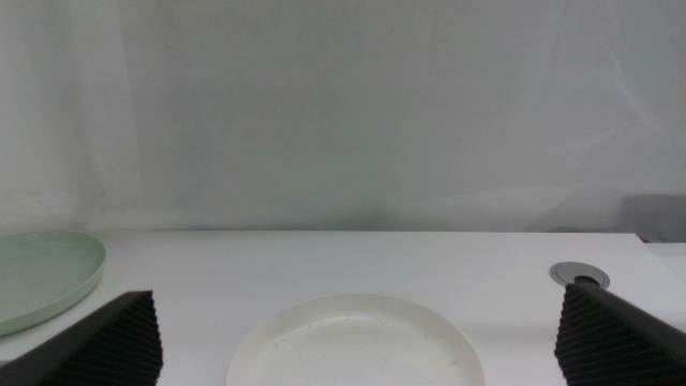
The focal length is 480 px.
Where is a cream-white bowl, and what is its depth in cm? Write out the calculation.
Position in the image: (356, 345)
Edges: (245, 339), (467, 339)
Apparent span = 467 - 245 = 222 px
Actual span ≈ 17.5 cm
Depth = focal length * actual span / apparent span = 480 * 17.5 / 222 = 37.8 cm
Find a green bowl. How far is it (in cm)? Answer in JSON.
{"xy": [43, 280], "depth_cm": 51.6}
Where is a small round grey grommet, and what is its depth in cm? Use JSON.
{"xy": [580, 275], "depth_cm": 50.8}
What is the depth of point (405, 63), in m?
0.551
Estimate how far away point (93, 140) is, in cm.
58.4
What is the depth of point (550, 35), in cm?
54.7
